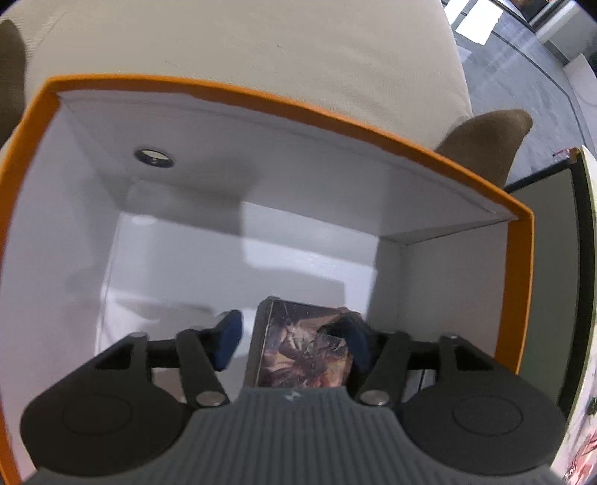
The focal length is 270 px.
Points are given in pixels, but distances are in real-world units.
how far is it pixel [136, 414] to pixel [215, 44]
247 millimetres

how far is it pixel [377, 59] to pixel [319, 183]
155 millimetres

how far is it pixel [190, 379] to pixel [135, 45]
278 millimetres

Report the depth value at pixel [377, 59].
185 millimetres

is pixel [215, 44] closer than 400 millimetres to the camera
yes

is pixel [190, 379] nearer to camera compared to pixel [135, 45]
yes

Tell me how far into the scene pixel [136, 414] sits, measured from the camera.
45 millimetres

